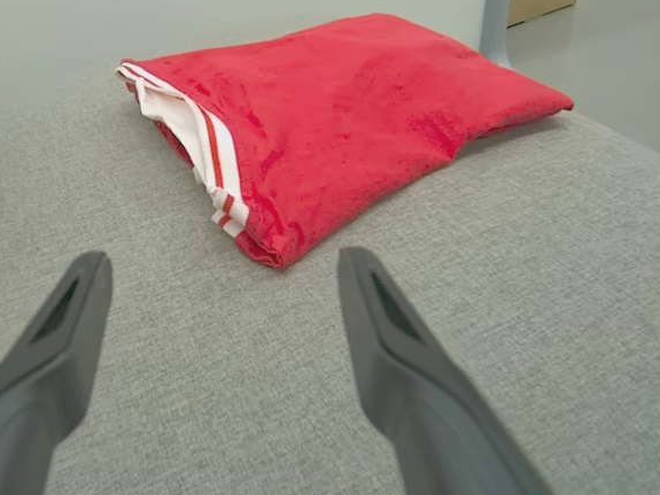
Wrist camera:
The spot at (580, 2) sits 161.9 centimetres from the camera.
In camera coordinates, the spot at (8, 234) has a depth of 25.5 centimetres.
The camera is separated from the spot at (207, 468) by 18.2 centimetres.
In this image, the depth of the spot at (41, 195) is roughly 27.9 centimetres.
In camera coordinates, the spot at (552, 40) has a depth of 147.2 centimetres.
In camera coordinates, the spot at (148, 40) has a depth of 73.2 centimetres.
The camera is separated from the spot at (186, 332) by 21.8 centimetres.
